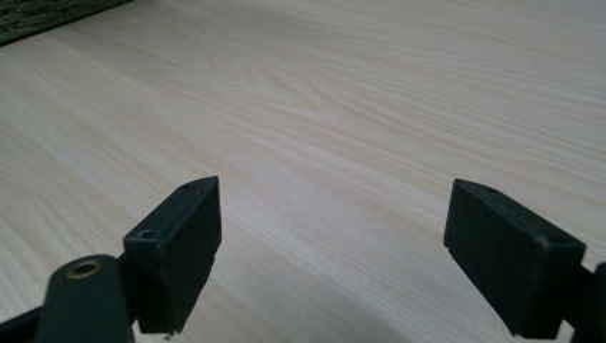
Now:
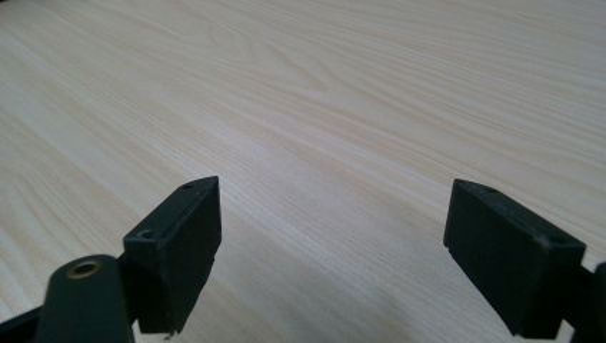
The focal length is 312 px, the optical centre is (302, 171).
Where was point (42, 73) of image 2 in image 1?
[58, 102]
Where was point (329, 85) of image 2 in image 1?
[320, 104]
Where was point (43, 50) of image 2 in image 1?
[60, 82]
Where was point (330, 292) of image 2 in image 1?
[322, 291]
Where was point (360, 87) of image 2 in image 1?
[349, 106]
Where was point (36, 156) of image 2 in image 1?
[54, 177]
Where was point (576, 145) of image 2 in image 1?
[549, 151]
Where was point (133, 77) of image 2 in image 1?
[141, 103]
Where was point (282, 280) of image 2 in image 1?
[277, 282]
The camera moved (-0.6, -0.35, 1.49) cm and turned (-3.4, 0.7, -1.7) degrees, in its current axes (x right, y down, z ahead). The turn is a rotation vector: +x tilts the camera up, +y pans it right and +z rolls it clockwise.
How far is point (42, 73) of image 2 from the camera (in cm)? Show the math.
In image 1: (58, 102)
Lens distortion: small
Without the rotation = (58, 102) rotated by (3.4, -0.7, 1.7) degrees = (50, 74)
Shift in x = 50 - 42 = 8 px, too small to triangulate
Estimated depth: about 21.4 cm
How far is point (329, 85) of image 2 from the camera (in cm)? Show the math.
In image 1: (320, 104)
Lens distortion: small
Without the rotation = (320, 104) rotated by (3.4, -0.7, 1.7) degrees = (319, 85)
Shift in x = 319 - 329 = -10 px
Pixels from centre = 319 - 302 = 17 px
Depth = (focal length * move right - pixels from centre * move ahead) / shift = (312 * (-0.6) - 17 * 1.49) / (-10) = (-187.2 - 25.33) / (-10) = -212.53 / (-10) = 21.3 cm
